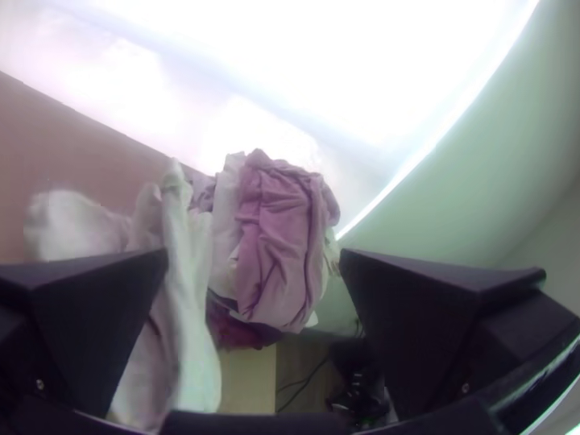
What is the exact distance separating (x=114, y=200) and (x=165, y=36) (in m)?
0.407

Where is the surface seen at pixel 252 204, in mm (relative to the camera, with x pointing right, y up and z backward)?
(-51, 18, -375)

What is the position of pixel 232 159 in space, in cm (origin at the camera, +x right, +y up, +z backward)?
(-10.6, 10.8, -49.7)

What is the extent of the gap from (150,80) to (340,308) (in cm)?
122.6

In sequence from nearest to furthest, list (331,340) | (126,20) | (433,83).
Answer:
(126,20)
(433,83)
(331,340)

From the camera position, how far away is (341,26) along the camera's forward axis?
50.0 centimetres

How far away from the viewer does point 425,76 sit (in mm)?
565

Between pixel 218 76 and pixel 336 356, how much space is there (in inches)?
60.90

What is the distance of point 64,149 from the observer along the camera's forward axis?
368 mm

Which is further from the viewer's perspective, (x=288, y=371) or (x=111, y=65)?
(x=288, y=371)

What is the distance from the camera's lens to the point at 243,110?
0.633m

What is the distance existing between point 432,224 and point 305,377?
3.340 ft

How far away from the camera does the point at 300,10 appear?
47.5 centimetres

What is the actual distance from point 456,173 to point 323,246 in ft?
1.986

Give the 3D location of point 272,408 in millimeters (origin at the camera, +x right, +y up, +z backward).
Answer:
(-15, -284, -337)

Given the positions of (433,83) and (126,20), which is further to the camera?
(433,83)

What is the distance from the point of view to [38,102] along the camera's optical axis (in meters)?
0.367

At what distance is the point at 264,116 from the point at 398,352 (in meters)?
0.649

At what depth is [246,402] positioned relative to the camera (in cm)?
32.3

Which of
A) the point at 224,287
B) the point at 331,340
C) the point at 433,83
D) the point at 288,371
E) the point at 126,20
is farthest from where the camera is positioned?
the point at 331,340

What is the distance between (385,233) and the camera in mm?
906

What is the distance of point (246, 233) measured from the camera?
33.8 centimetres

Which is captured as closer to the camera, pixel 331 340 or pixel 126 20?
pixel 126 20
